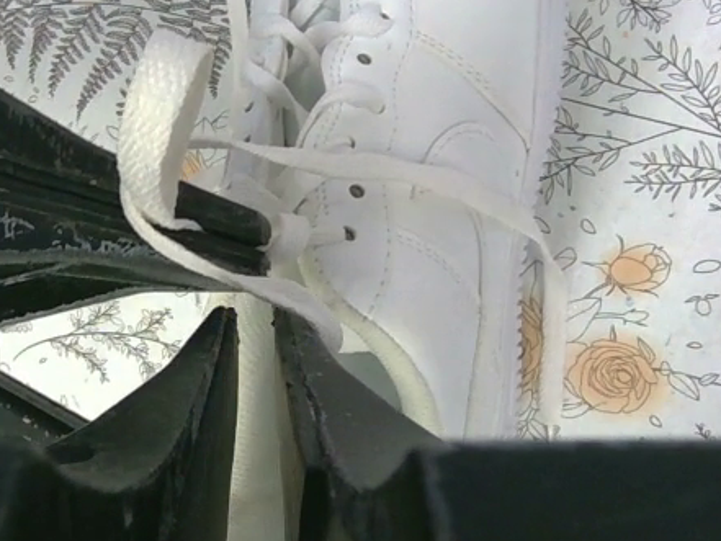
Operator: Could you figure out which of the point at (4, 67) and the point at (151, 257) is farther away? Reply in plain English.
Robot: Of the point at (4, 67) and the point at (151, 257), the more remote from the camera is the point at (4, 67).
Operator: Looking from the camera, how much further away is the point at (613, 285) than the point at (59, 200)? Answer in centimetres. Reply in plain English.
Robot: Depth-wise, the point at (613, 285) exceeds the point at (59, 200) by 14.2 centimeters.
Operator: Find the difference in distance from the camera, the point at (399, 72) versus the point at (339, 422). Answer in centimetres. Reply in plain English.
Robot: The depth of the point at (399, 72) exceeds that of the point at (339, 422) by 10.3 centimeters.
